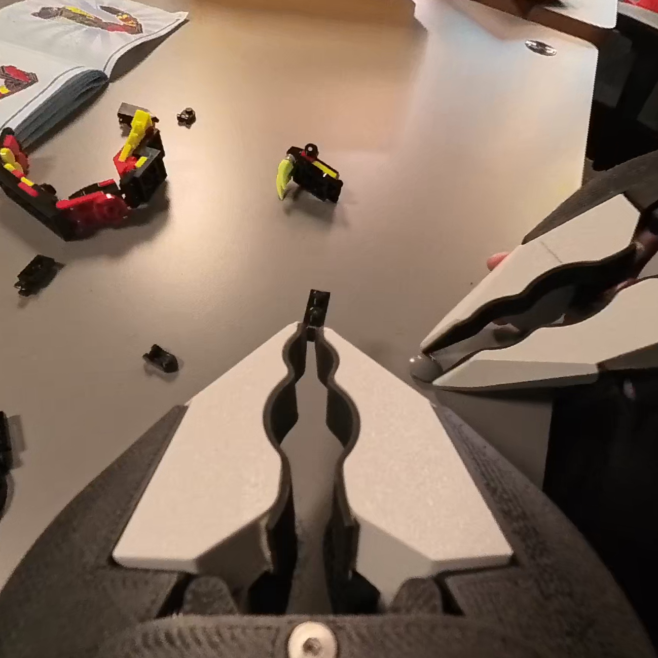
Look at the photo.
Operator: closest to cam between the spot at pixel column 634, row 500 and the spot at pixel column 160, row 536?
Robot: spot at pixel column 160, row 536
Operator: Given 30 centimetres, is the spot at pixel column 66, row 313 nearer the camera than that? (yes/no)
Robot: yes
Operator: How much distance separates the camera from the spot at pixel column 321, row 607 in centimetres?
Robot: 13.1
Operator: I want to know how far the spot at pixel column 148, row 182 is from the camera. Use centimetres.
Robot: 22.8
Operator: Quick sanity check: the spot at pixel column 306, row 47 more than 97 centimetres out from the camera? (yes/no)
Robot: no
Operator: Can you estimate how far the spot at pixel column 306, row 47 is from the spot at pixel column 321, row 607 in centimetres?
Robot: 43.5
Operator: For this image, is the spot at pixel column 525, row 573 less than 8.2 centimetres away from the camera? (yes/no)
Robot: yes
